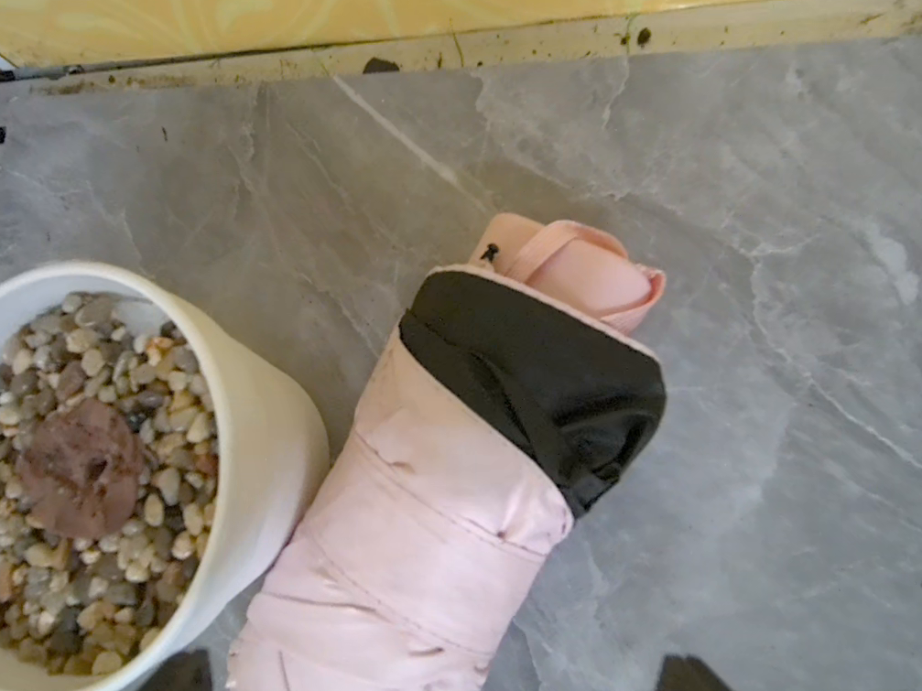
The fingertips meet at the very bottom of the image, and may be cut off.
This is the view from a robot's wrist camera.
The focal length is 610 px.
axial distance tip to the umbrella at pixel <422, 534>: 5.2 centimetres
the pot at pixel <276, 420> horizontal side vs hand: left
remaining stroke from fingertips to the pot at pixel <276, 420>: 6.9 centimetres
